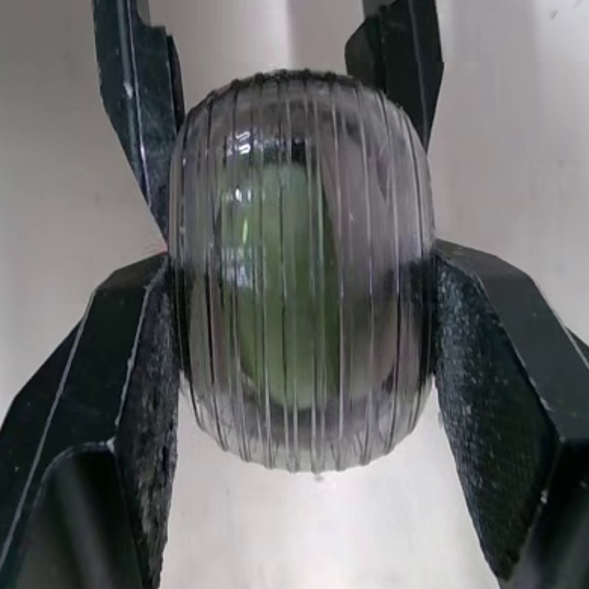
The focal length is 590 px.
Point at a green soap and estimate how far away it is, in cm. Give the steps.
Position in the image: (280, 292)
Edges: (274, 164), (286, 406)
Span in pixels = sqrt((286 - 274)**2 + (406 - 164)**2) = 242 px
Real span ~ 3.5 cm
Distance from the camera = focal length * real span / span in pixels = 590 * 3.5 / 242 = 8.5 cm
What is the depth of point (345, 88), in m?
0.094
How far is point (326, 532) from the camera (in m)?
0.192
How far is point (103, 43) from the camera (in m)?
0.108
